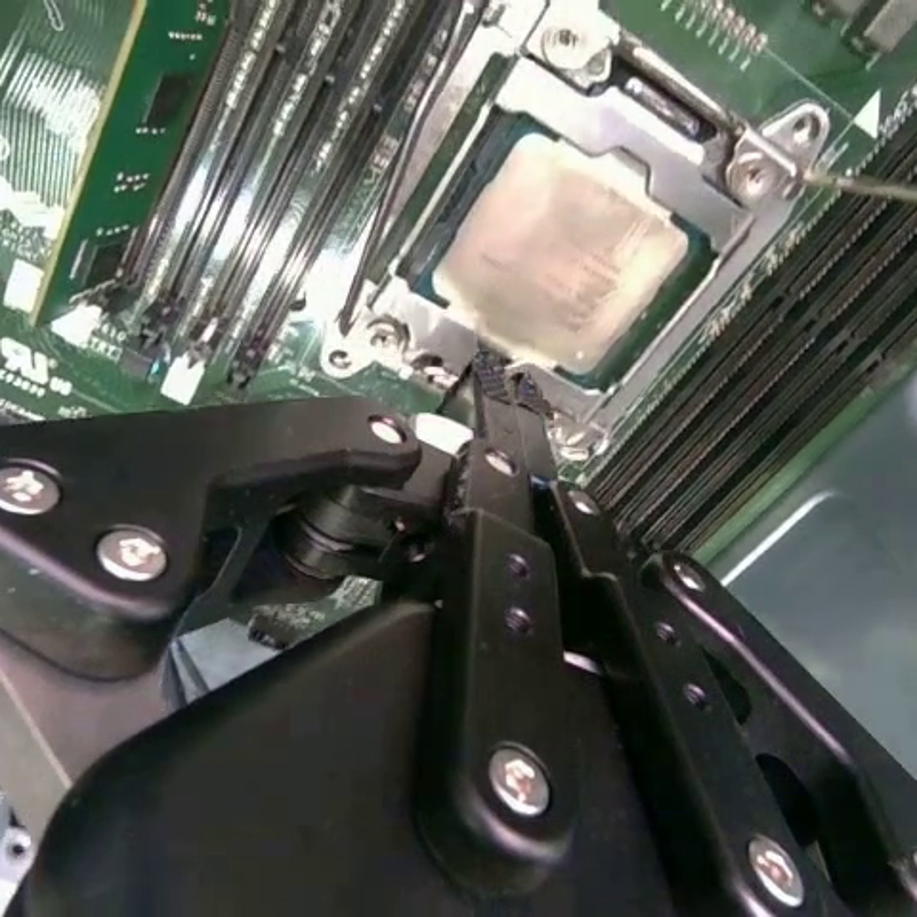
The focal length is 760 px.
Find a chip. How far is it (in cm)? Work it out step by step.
Pixel: (564, 249)
Edge pixels: (498, 347), (624, 165)
Apparent size = √((624 - 498)² + (347 - 165)²) = 221 px
Physical size ≈ 4.6 cm
Distance = focal length · physical size / apparent size = 760 · 4.6 / 221 = 15.8 cm
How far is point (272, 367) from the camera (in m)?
0.18
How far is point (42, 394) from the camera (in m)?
0.19
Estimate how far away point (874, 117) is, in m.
0.15
